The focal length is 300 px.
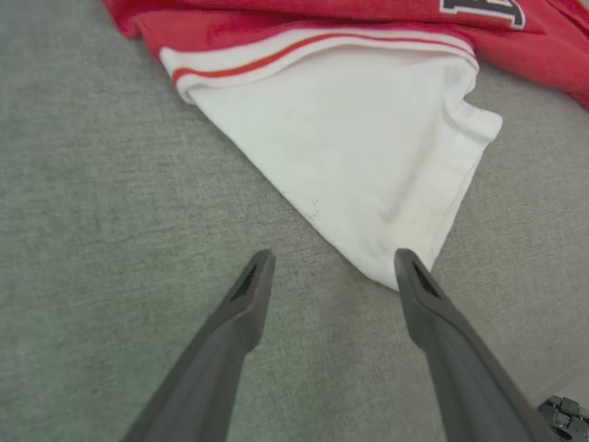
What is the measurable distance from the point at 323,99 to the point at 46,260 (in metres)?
0.117

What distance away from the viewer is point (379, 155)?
134mm

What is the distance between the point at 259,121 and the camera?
124mm

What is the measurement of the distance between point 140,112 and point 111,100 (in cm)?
1.1

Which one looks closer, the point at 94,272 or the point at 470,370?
the point at 470,370

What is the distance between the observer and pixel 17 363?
0.298ft

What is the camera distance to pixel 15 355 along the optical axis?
0.299 feet

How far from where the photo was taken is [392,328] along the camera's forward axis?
12.1 cm

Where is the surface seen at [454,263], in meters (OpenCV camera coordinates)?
(0.078, 0.021, 0.136)

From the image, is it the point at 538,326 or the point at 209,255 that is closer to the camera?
the point at 209,255

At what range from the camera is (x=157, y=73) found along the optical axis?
0.127 metres

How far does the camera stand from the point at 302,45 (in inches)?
5.27

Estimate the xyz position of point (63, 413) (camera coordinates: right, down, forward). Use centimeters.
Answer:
(-6.9, 5.8, 9.1)

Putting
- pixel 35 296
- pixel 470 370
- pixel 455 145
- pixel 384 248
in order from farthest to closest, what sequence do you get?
pixel 455 145 > pixel 384 248 > pixel 35 296 > pixel 470 370

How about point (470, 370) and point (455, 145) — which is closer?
point (470, 370)

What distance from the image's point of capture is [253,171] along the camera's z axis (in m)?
0.122

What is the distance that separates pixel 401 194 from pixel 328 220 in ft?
0.125

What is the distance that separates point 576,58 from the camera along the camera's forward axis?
0.176 m

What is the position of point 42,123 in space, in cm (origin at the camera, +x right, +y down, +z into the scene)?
(-8.7, -3.4, 11.1)

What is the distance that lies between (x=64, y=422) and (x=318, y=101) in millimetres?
145

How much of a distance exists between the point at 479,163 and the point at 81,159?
18.1 centimetres

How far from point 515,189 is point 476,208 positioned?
0.036 meters

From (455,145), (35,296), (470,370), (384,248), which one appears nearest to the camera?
(470,370)
